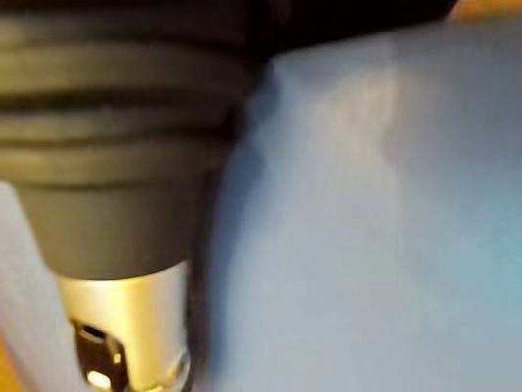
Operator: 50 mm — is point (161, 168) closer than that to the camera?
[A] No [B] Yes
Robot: [A]
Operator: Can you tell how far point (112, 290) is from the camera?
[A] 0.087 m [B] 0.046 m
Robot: [A]
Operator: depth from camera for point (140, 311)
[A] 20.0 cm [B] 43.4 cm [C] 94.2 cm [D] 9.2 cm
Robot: [D]
